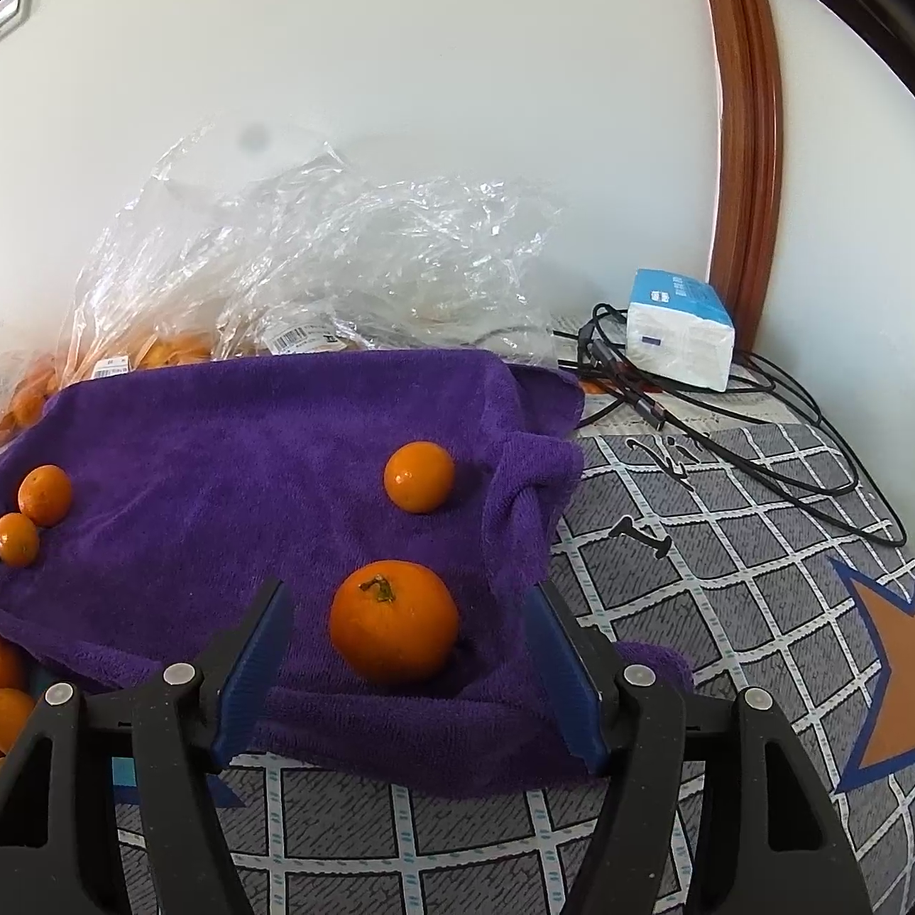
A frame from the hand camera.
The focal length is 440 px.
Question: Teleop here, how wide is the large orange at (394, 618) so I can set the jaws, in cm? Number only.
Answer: 4.1

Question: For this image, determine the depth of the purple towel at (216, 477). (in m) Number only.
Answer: 0.226

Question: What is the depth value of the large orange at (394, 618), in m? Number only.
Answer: 0.125

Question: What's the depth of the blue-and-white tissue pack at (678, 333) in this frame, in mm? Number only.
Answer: 266

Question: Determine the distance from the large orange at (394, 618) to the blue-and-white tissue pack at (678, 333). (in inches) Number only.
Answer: 11.3

